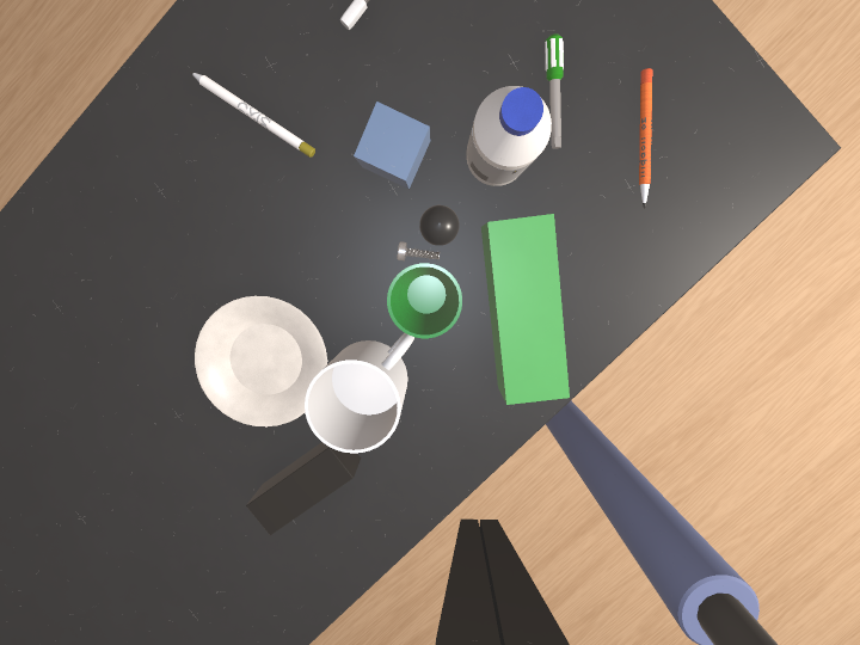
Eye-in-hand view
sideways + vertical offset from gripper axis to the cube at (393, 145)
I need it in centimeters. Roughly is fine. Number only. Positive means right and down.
[-5, -19]
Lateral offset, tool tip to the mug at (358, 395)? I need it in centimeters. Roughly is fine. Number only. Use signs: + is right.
-10
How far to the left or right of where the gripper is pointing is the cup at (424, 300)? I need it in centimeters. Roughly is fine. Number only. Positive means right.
-3
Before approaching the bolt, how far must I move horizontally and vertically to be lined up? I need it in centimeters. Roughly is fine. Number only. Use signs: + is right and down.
[-4, -10]
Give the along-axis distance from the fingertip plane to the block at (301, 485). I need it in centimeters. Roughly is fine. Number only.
31
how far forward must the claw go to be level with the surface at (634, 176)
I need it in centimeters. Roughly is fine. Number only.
36
